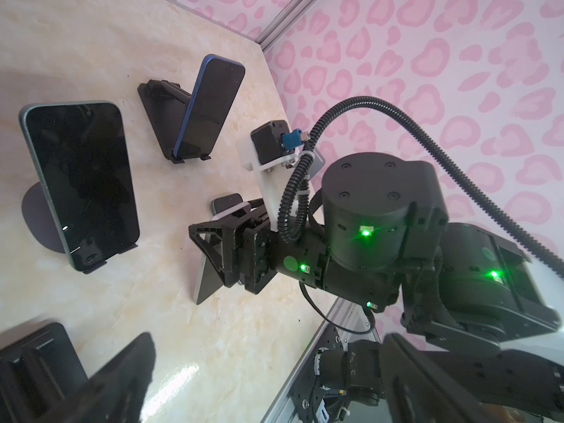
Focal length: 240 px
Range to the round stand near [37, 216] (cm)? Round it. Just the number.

24

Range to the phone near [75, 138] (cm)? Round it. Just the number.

19

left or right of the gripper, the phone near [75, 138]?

left

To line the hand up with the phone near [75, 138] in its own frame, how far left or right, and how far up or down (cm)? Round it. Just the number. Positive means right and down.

(-15, -5)

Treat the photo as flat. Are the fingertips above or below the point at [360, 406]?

above

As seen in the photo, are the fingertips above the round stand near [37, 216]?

no

